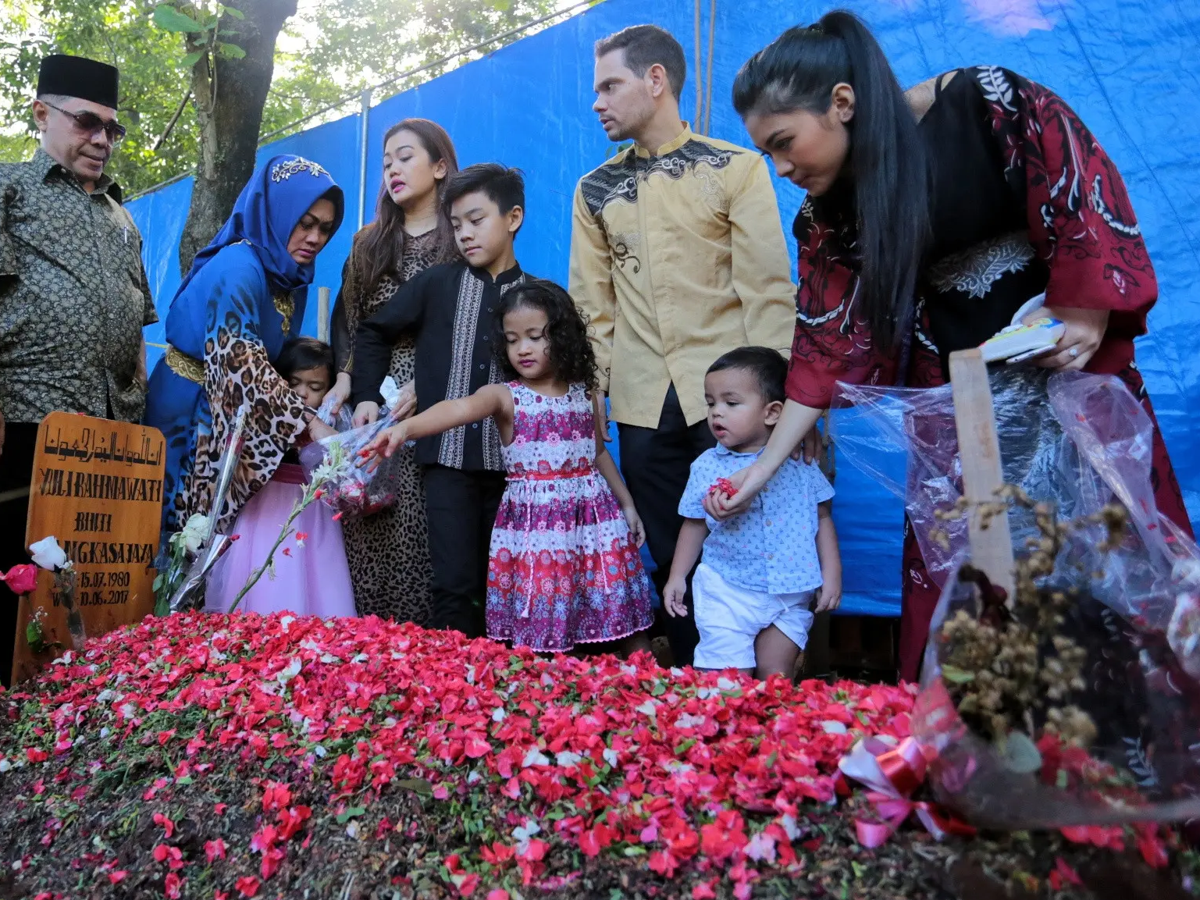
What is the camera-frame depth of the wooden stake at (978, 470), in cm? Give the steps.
Edges: (965, 350), (995, 584)
Actual span across the view ~ 31.1 cm
Span in pixels = sqrt((995 - 965)**2 + (584 - 350)**2) = 236 px
Focal length ~ 930 px
Distance = focal length * actual span / span in pixels = 930 * 31.1 / 236 = 122.6 cm
